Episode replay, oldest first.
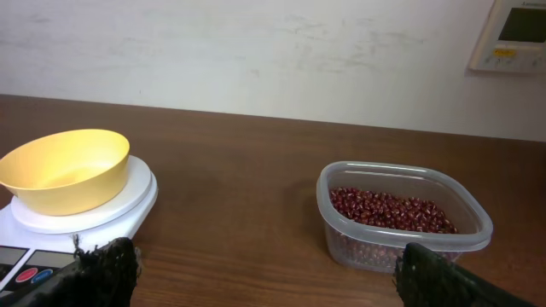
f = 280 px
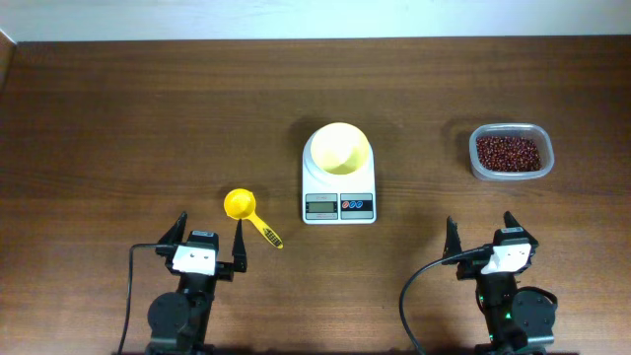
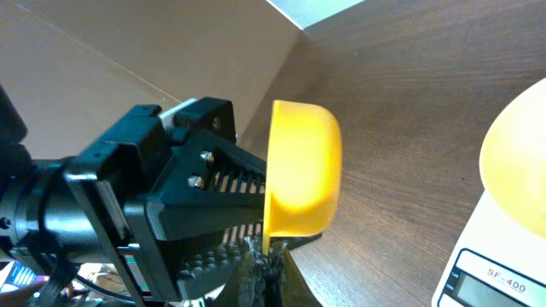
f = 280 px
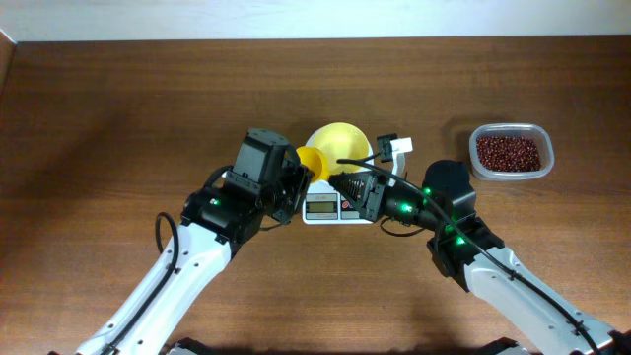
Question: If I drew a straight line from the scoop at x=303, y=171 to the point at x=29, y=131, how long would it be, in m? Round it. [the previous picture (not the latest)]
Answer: ~0.87 meters.

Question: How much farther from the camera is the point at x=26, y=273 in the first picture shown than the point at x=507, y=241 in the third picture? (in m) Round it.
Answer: 0.04 meters.

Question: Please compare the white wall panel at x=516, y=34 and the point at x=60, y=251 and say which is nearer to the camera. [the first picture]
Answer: The point at x=60, y=251.

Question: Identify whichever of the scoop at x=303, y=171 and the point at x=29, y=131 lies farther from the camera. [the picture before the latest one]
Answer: The point at x=29, y=131.

